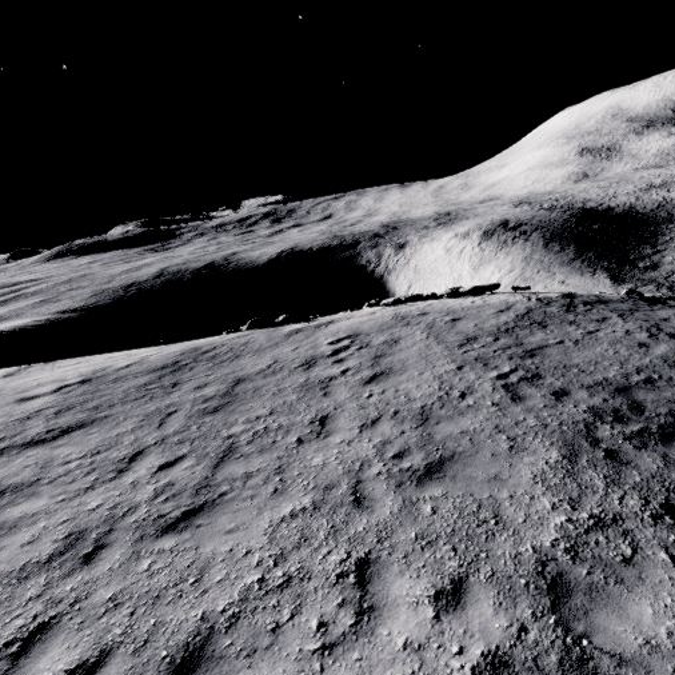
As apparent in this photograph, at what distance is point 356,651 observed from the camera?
4468mm

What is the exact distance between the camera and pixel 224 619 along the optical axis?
4.97 meters

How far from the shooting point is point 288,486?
286 inches

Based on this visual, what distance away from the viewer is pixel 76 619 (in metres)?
5.18

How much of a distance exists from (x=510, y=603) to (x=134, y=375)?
43.1 ft

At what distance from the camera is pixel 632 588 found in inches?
193

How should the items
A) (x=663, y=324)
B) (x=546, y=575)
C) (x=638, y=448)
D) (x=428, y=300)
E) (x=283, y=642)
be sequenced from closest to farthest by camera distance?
(x=283, y=642), (x=546, y=575), (x=638, y=448), (x=663, y=324), (x=428, y=300)

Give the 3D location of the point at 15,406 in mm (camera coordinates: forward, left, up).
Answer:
(13069, 10403, -2235)

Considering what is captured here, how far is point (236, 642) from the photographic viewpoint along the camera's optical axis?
469cm

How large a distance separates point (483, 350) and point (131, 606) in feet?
32.9

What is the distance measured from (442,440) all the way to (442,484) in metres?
1.28

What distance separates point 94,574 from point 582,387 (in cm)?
966

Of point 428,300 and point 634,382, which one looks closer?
point 634,382

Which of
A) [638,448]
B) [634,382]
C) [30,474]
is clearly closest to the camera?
[638,448]

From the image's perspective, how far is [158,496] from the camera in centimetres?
742

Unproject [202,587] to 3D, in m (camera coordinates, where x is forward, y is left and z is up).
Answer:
(5.44, 1.76, -3.24)

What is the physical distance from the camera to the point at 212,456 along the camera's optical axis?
27.8 feet

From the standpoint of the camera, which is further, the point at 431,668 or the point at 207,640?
the point at 207,640

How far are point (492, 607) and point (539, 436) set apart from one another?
375 centimetres

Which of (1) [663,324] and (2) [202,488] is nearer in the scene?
(2) [202,488]

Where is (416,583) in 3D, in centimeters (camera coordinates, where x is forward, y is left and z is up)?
(518, -92, -292)

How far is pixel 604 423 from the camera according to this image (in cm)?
812

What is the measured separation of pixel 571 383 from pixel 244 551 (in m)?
7.70
